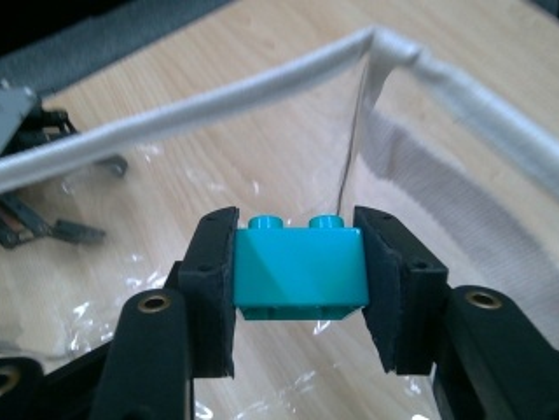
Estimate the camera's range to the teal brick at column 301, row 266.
Roughly 9.0 centimetres
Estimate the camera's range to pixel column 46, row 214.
Roughly 33.9 centimetres
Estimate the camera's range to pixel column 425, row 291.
Roughly 7.2 centimetres
